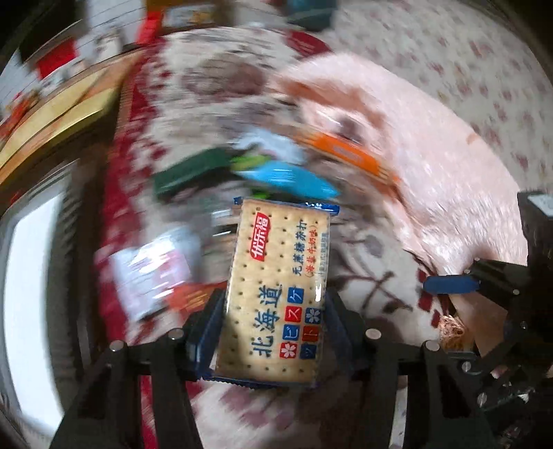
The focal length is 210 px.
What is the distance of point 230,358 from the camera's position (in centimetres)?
9.7

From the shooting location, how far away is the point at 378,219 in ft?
0.809

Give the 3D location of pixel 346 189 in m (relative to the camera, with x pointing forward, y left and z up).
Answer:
(0.196, -0.072, 0.048)

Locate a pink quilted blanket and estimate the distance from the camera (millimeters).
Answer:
(449, 166), 209 millimeters

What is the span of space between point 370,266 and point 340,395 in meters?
0.136

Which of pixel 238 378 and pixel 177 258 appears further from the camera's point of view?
pixel 177 258

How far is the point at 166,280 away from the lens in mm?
154

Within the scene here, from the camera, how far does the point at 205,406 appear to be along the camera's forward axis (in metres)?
0.128

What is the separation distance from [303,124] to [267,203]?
269 millimetres

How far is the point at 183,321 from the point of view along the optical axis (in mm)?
158

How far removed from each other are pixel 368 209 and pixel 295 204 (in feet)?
0.528

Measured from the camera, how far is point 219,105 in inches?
12.24

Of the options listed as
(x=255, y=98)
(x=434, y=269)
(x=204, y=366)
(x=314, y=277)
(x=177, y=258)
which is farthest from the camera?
(x=255, y=98)

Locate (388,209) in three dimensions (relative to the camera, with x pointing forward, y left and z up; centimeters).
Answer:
(24.2, -14.7, 3.7)

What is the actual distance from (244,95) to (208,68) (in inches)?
4.00

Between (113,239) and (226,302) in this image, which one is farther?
(113,239)

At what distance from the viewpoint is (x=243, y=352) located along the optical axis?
0.098 m

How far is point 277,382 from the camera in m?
0.095

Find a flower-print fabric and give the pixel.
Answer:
(449, 52)
